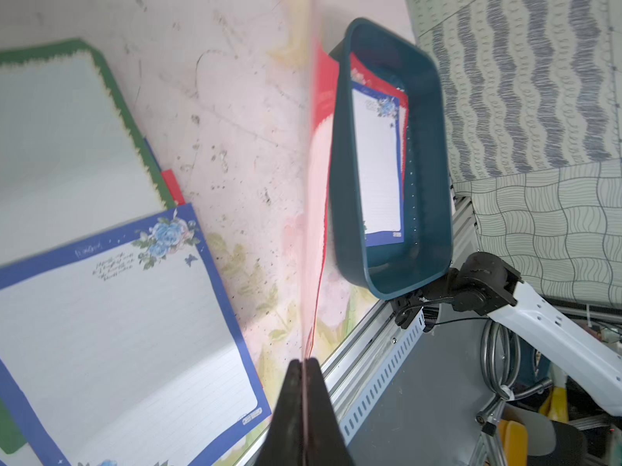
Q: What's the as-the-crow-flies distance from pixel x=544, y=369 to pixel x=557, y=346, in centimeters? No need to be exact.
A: 55 cm
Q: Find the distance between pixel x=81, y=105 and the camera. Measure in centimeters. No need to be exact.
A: 21 cm
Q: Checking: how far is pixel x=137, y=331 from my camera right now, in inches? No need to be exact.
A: 9 in
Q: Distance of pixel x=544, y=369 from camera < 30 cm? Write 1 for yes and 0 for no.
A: 0
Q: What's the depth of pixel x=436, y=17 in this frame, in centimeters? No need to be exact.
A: 58 cm
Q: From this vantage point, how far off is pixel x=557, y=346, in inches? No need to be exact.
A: 15 in
